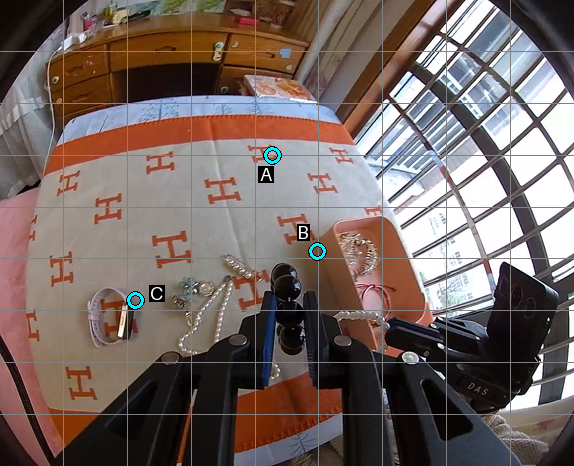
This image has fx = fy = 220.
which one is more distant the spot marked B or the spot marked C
spot marked B
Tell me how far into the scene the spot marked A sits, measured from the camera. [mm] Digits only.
361
